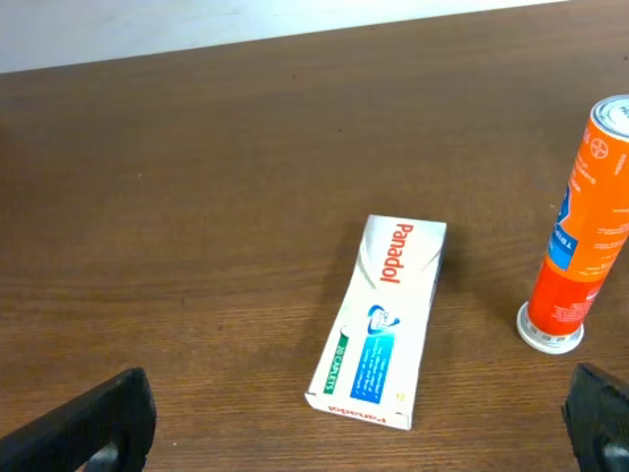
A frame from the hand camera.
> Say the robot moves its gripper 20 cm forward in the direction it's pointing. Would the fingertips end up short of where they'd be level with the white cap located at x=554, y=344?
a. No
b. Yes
a. No
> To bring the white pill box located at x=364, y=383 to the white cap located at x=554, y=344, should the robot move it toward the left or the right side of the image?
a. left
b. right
b. right
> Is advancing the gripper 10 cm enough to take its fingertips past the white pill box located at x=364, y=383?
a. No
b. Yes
b. Yes
